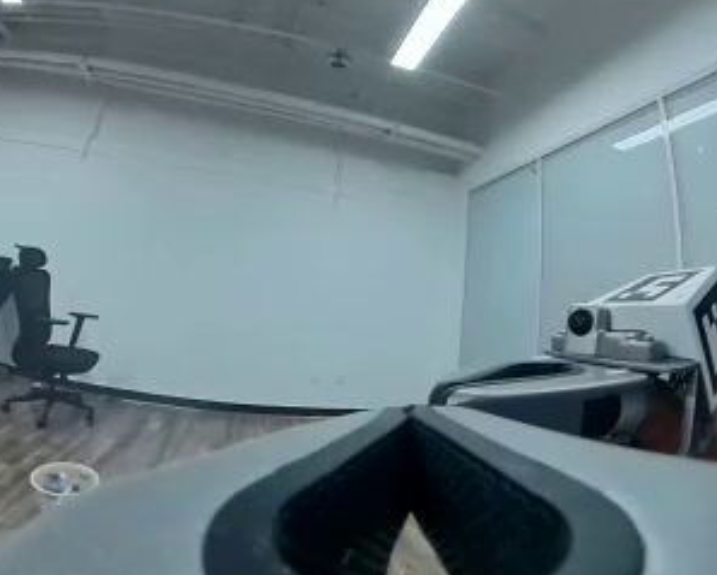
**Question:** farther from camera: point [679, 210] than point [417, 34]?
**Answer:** No

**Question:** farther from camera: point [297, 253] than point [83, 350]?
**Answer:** Yes

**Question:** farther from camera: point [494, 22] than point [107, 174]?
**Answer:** No

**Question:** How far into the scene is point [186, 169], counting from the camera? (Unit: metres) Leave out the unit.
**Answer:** 3.13

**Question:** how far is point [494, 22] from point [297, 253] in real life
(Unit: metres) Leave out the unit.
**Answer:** 2.77

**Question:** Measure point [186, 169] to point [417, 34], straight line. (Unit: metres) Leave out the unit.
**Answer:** 2.34

